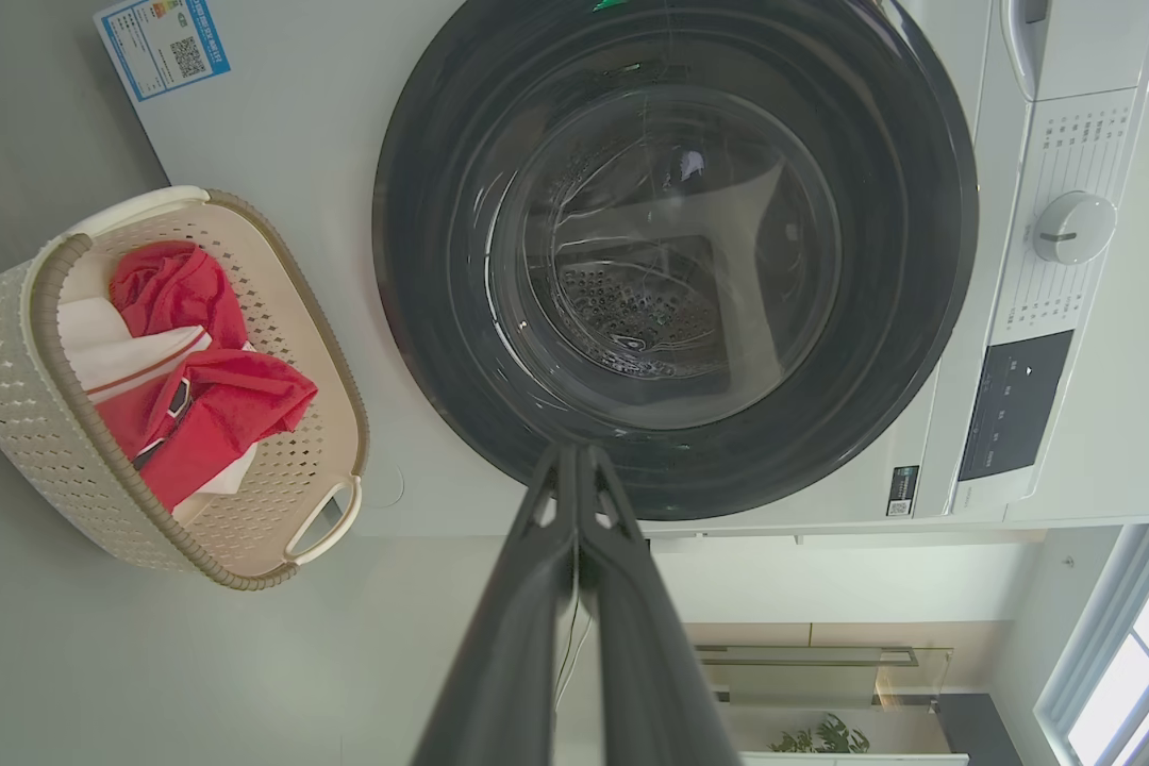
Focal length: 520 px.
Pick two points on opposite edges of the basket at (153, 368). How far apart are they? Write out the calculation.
Real size ≈ 28.0 cm
Opposite edges: (67, 231), (286, 579)
Apparent size = sqrt((286 - 67)^2 + (579 - 231)^2) = 411 px
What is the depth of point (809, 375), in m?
0.450
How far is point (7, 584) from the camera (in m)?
0.344
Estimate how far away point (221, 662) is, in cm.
51.3
